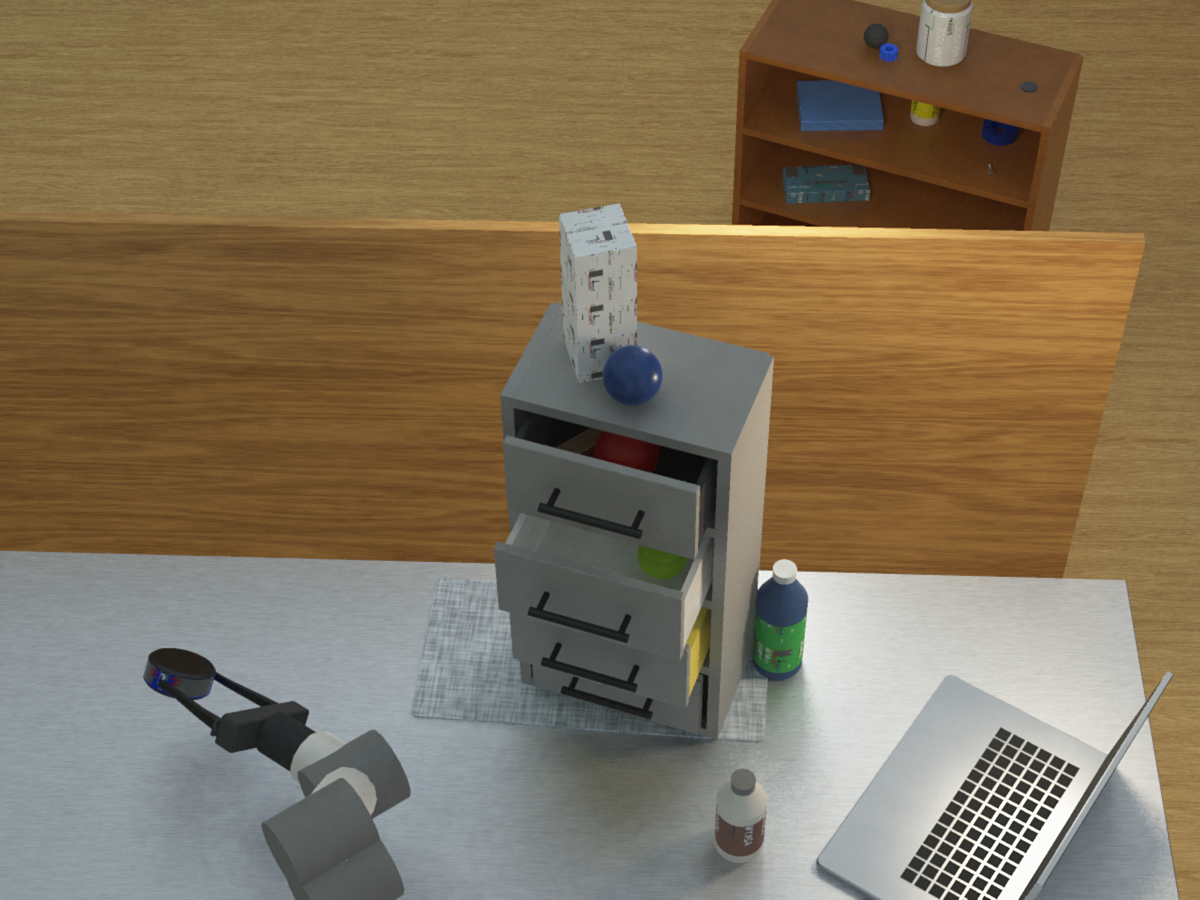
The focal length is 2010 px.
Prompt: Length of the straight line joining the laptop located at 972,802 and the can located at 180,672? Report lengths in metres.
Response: 0.99

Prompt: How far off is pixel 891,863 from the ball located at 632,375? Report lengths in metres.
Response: 0.71

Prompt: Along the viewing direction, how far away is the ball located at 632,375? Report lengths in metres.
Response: 2.18

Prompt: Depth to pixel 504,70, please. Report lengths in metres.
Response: 4.54

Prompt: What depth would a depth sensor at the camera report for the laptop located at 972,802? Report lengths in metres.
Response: 2.50

